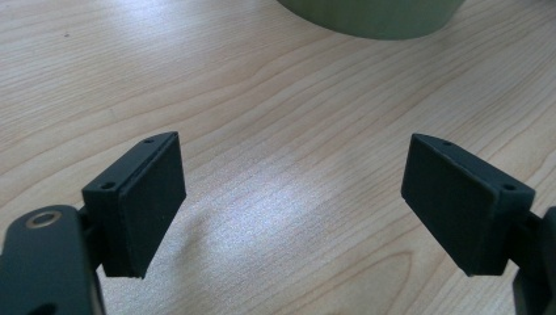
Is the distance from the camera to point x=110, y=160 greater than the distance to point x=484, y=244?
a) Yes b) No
a
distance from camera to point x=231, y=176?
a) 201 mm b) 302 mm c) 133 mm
c
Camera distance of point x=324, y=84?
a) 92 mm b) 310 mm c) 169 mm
c
